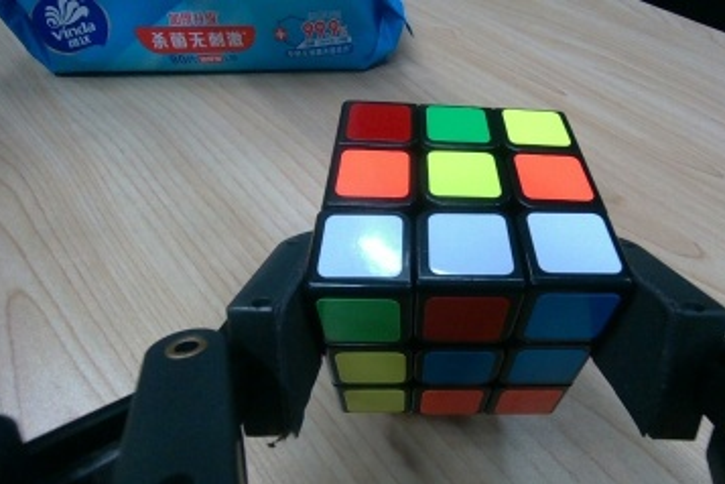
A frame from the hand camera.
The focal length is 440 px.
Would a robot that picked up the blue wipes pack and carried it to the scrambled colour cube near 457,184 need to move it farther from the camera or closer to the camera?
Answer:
Closer.
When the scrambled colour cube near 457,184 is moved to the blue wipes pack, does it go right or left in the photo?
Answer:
Left.
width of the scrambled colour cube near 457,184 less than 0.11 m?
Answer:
Yes.
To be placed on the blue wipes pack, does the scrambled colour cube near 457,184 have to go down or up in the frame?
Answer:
Up.
